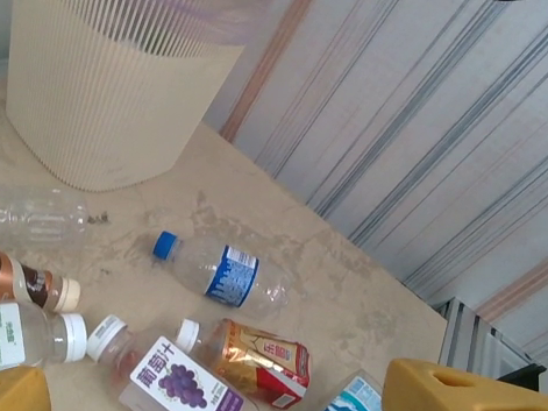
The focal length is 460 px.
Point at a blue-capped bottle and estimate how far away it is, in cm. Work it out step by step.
Location: (208, 266)
Opposite edges: (156, 243), (287, 300)
Size in pixels = sqrt((287 - 156)^2 + (300 - 243)^2) = 143 px
Actual size ≈ 15.6 cm
Depth = focal length * actual size / size in pixels = 460 * 15.6 / 143 = 50.2 cm
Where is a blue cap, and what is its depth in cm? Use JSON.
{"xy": [164, 242], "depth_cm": 50.1}
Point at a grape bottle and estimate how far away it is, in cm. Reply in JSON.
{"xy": [191, 405], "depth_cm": 37.3}
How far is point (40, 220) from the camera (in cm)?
43.0
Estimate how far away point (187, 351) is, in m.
0.413
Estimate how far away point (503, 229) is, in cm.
65.8
